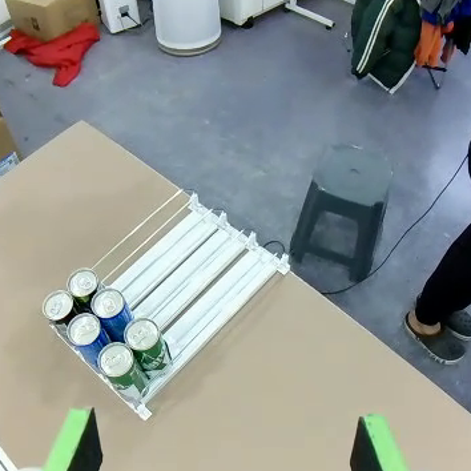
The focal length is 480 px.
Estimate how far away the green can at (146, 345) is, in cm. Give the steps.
True span ~ 4.6 cm
Opposite edges: (134, 353), (161, 337)
Span in the image = sqrt((161 - 134)**2 + (353 - 337)**2) = 31 px
Depth = focal length * true span / span in the image = 480 * 4.6 / 31 = 71.2 cm
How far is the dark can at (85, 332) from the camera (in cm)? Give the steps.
True span ~ 6.0 cm
Opposite edges: (73, 319), (100, 349)
Span in the image = sqrt((100 - 73)**2 + (349 - 319)**2) = 40 px
Depth = focal length * true span / span in the image = 480 * 6.0 / 40 = 72.0 cm
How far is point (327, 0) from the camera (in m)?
2.910
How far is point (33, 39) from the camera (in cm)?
281.9
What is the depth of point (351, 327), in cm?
81.3
